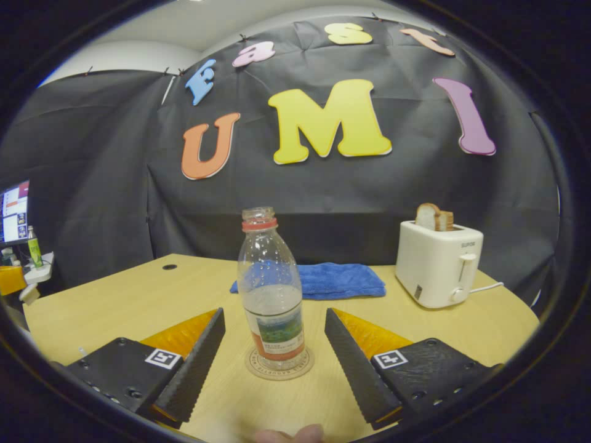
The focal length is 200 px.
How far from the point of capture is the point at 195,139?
689 mm

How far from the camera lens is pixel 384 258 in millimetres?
569

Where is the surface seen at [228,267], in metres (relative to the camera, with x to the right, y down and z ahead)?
(-0.204, 0.159, 0.580)

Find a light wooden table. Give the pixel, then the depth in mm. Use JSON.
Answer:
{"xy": [140, 295], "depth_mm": 352}

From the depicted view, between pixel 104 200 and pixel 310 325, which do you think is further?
pixel 104 200

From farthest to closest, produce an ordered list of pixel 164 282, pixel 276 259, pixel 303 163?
pixel 303 163, pixel 164 282, pixel 276 259

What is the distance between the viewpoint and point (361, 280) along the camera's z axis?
0.430 meters

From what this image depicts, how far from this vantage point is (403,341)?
3.27 inches

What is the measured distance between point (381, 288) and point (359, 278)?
0.067 metres

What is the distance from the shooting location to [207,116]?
26.79 inches

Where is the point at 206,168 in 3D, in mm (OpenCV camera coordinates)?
(-326, -234, 690)

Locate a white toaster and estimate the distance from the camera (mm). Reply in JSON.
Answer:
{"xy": [438, 261], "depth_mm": 295}

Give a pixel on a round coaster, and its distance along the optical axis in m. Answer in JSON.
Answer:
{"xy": [280, 374], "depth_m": 0.171}

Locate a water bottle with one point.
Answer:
[273,289]

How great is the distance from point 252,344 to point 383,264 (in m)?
0.481

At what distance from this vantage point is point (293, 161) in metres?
0.621

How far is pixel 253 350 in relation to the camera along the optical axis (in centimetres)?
21.7

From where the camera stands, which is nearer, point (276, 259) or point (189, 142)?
point (276, 259)

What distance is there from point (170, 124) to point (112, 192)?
1.504ft

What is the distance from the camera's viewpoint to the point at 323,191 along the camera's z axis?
0.599 m

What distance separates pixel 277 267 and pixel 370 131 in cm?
55.2

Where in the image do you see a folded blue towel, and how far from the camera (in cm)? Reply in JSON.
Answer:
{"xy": [340, 280], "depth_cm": 44.3}
